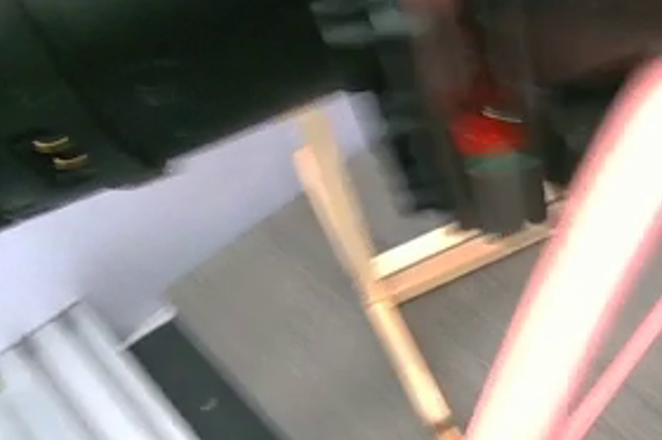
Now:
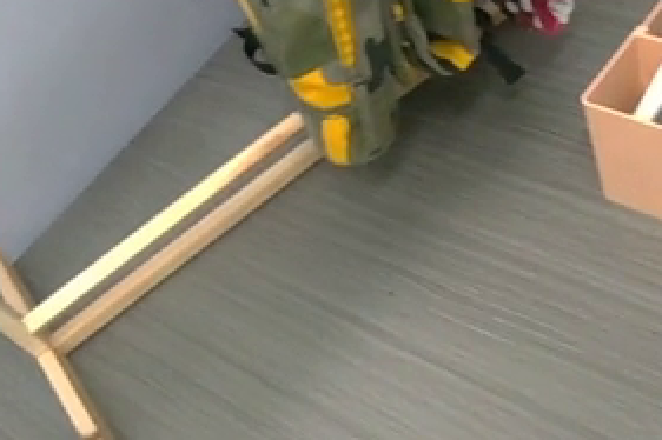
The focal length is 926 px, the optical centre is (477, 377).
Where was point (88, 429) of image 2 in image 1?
[440, 412]
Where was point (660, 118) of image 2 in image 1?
out of view
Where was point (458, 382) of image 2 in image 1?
out of view
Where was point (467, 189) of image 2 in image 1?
out of view
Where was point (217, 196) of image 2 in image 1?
hidden
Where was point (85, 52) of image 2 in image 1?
out of view
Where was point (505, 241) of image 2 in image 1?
out of view
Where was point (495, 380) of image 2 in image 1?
out of view
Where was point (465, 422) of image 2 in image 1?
out of view
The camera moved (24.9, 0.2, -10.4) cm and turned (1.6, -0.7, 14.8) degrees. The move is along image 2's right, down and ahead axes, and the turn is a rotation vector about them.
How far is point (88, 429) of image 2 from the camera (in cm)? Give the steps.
In image 1: (440, 412)
Lens distortion: small
Corrected for the turn = (440, 412) rotated by (-1.6, 0.7, -14.8) degrees = (465, 444)
Shift in x = 465 - 88 = 377 px
Pixels from centre = 465 - 477 = -12 px
Depth = (focal length * move right - pixels from centre * move ahead) / shift = (926 * 24.9 - (-12) * (-10.4)) / 377 = (23057.4 - 124.8) / 377 = 22932.6 / 377 = 60.8 cm
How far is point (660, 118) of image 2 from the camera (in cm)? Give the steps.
In image 1: out of view, so can't triangulate
Estimated depth: about 56.4 cm
